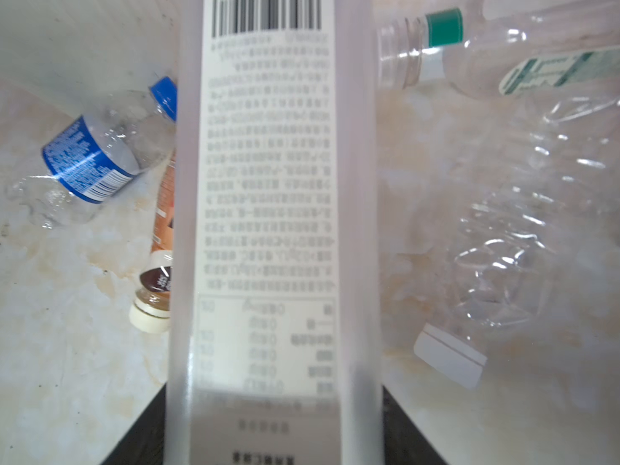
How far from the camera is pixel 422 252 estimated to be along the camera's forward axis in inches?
7.98

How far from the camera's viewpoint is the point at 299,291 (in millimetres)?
62

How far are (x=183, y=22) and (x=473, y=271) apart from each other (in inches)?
7.88

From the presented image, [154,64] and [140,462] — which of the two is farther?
[154,64]

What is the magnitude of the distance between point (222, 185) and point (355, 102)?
0.037m

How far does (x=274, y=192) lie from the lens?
63mm

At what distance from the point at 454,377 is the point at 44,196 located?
11.88 inches

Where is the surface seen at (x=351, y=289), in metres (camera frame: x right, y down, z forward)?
(0.009, 0.012, 0.065)

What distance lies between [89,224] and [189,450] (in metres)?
0.262

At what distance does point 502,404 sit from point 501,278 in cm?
6.7

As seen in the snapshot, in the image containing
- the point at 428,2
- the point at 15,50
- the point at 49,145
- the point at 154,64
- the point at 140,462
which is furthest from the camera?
the point at 428,2

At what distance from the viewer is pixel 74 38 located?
16.7cm

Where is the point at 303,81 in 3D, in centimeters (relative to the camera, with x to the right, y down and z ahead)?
(-0.2, -3.3, 6.6)

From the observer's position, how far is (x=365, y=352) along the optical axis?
0.066 metres

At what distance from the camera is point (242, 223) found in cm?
6.3

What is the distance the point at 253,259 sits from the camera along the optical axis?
0.062 meters

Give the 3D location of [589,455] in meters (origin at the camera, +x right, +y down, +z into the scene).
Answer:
(0.142, 0.108, 0.174)

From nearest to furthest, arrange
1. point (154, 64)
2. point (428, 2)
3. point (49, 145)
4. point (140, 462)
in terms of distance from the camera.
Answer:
1. point (140, 462)
2. point (49, 145)
3. point (154, 64)
4. point (428, 2)

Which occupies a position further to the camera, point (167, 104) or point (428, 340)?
point (167, 104)

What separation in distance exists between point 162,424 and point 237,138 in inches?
2.67

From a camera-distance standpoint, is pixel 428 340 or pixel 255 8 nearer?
pixel 255 8

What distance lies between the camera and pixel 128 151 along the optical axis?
0.207 meters

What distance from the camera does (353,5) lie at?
0.232 ft
